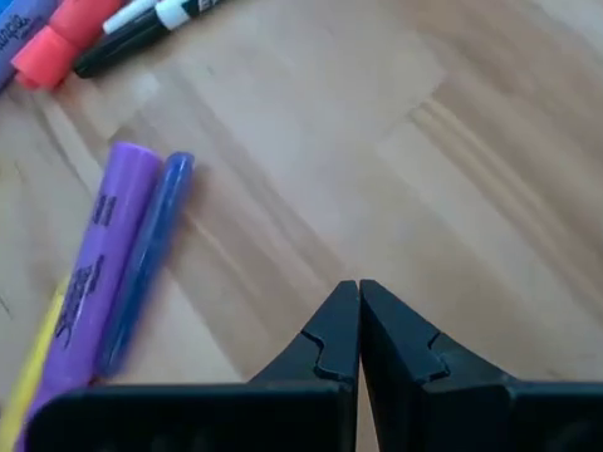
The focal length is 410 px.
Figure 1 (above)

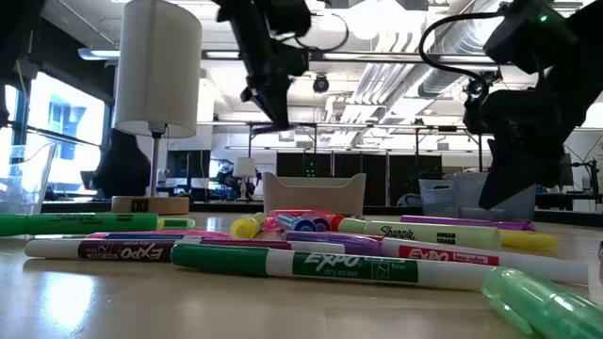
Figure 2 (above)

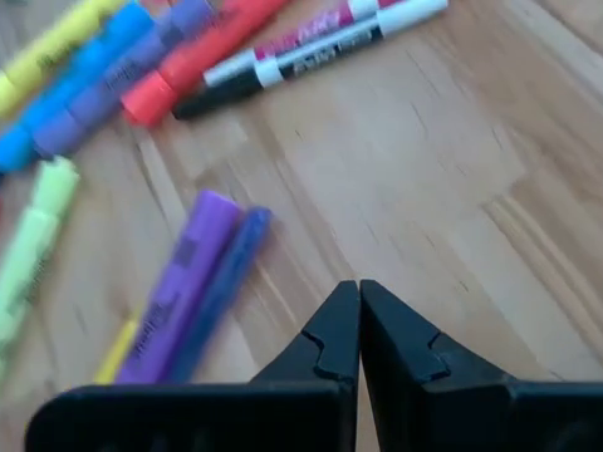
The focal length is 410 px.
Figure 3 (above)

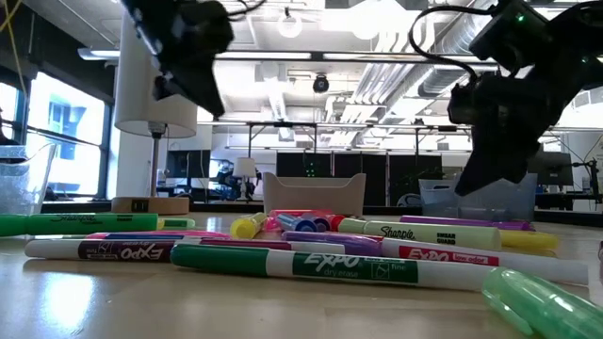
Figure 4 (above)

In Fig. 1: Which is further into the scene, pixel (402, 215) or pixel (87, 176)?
Pixel (87, 176).
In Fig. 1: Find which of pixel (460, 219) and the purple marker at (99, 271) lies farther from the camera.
The purple marker at (99, 271).
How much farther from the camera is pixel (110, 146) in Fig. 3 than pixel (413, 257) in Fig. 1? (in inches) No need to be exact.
4 inches.
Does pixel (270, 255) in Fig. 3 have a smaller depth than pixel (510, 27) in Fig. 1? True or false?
False.
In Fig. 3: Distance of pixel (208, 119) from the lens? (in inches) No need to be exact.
8 inches.
